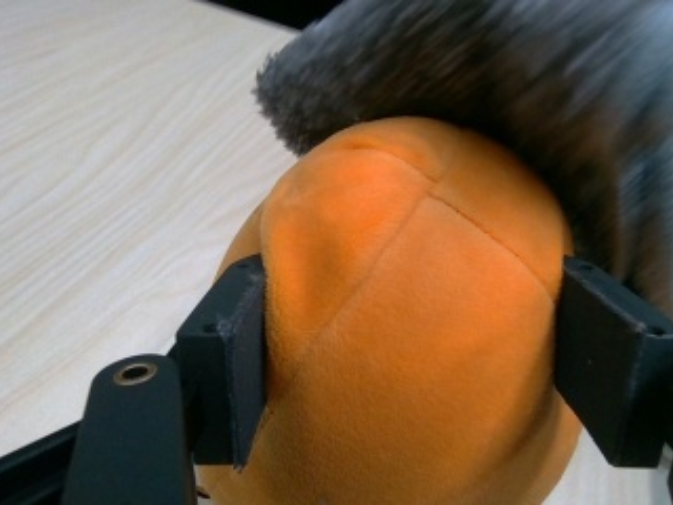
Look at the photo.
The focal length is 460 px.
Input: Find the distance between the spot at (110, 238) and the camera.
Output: approximately 262 millimetres
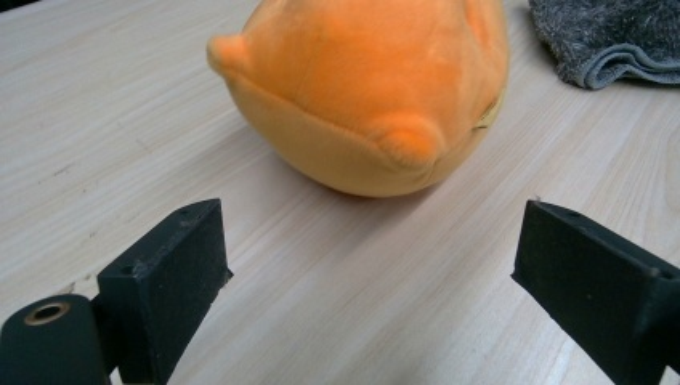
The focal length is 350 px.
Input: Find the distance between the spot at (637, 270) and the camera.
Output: approximately 63 millimetres
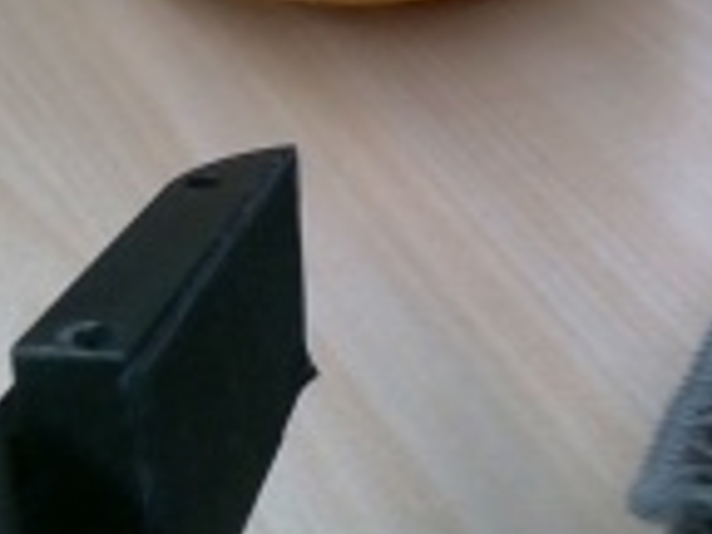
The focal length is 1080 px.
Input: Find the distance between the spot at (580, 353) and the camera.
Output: approximately 167 millimetres
